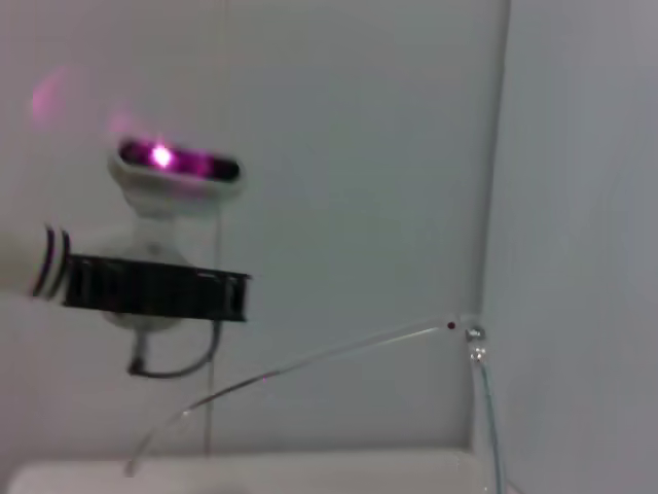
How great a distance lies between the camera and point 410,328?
902mm

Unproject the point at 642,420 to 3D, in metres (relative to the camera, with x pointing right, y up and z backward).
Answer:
(0.298, -0.168, -0.613)

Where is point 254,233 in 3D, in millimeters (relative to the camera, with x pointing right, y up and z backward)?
(-107, 20, -814)

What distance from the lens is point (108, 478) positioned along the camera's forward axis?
0.744 m

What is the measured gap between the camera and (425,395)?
3.019ft

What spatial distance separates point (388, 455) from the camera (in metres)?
0.870

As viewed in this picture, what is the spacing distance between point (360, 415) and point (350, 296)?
176 millimetres

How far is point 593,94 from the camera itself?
69.1 cm

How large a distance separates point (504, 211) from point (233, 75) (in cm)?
40.4

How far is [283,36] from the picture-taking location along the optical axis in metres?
0.777

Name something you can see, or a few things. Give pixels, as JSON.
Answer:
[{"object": "glasses", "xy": [309, 362]}]

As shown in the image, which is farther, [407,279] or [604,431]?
[407,279]

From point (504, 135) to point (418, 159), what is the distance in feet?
0.401

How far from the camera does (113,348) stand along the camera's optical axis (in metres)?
0.781

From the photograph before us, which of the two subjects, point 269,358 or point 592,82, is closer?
point 592,82

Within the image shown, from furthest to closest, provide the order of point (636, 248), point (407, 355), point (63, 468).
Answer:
point (407, 355)
point (63, 468)
point (636, 248)

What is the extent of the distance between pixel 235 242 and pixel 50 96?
10.66 inches

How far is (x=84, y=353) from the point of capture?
772 mm
